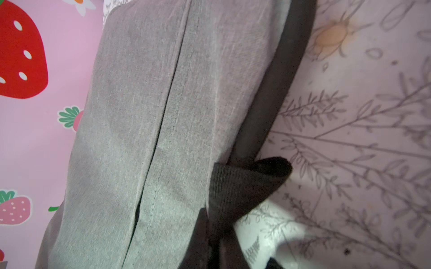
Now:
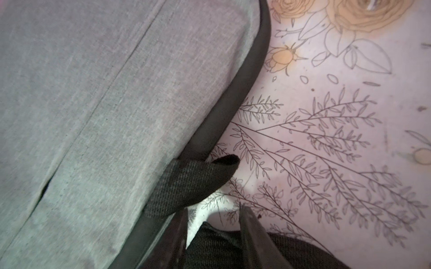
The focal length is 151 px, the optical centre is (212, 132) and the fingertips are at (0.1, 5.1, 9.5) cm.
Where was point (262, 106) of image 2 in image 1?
[316, 105]
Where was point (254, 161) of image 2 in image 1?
[321, 176]
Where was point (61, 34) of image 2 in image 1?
[124, 83]
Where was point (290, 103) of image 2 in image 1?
[359, 91]
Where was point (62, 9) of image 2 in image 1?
[122, 65]
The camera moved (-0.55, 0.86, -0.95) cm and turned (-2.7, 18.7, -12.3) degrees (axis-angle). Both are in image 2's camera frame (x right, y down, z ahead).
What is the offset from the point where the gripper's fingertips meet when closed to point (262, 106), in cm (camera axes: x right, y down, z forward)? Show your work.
Same point in image 1: (316, 105)
Lens distortion: small
Without the rotation = (316, 105) rotated by (2.7, -18.7, 12.3) degrees = (259, 117)
Disparity in y = 117 - 106 = 11 px
Pixels from centre = 117 - 132 = -15 px
Depth = (focal length * move down - pixels from centre * move ahead) / disparity = (151 * 0.86 - (-15) * (-0.95)) / 11 = (129.86 - 14.25) / 11 = 115.61 / 11 = 10.5 cm
Right of the camera = (x - centre x) * depth / focal length = (262 - 212) * 10.5 / 151 = 3.5 cm
Down from the camera = (y - centre y) * depth / focal length = (106 - 132) * 10.5 / 151 = -1.8 cm
From the fingertips = (right, down, depth) - fingertips = (3.5, -1.8, 10.5) - (0.1, 5.1, 9.5) = (3.4, -6.9, 1.0) cm
If I closed now, would that point be between the fingertips? no
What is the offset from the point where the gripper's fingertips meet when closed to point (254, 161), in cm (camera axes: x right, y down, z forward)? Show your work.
Same point in image 1: (321, 176)
Lens distortion: small
Without the rotation = (321, 176) rotated by (2.7, -18.7, 12.3) degrees = (249, 177)
Disparity in y = 177 - 161 = 16 px
Pixels from centre = 177 - 132 = 45 px
Depth = (focal length * move down - pixels from centre * move ahead) / disparity = (151 * 0.86 - 45 * (-0.95)) / 16 = (129.86 - (-42.75)) / 16 = 172.61 / 16 = 10.8 cm
Right of the camera ~ 3.0 cm
Down from the camera ~ 1.9 cm
From the fingertips = (right, down, depth) - fingertips = (3.0, 1.9, 10.8) - (0.1, 5.1, 9.5) = (2.9, -3.2, 1.3) cm
If I closed now, would that point be between the fingertips? no
